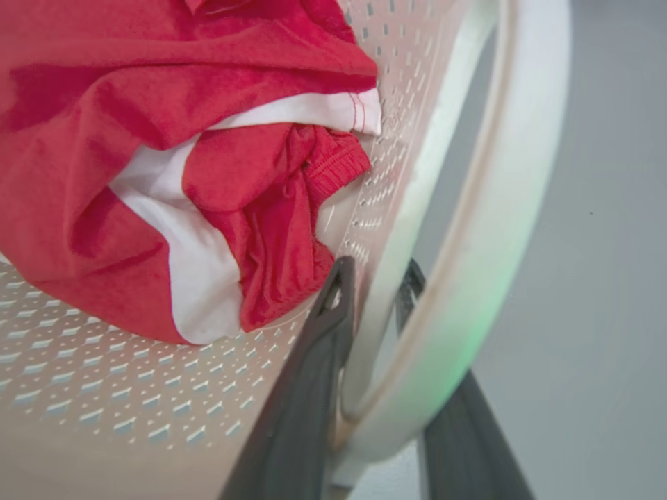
(1) what depth is the surface at (x=52, y=212) at
Options: 16 cm | 74 cm | 35 cm | 8 cm
Solution: 16 cm
(2) camera to the surface at (x=373, y=141) distance pls
Options: 21 cm | 14 cm | 31 cm | 9 cm
Solution: 21 cm
(3) depth of the surface at (x=50, y=64)
Options: 29 cm | 15 cm
Solution: 15 cm
(4) Estimate the extra distance from the camera to the surface at (x=220, y=270) compared with the surface at (x=54, y=393).
Options: 2 cm | 3 cm | 5 cm | 7 cm
Solution: 5 cm
(5) i need the depth for the surface at (x=365, y=159)
Options: 13 cm | 20 cm
Solution: 20 cm
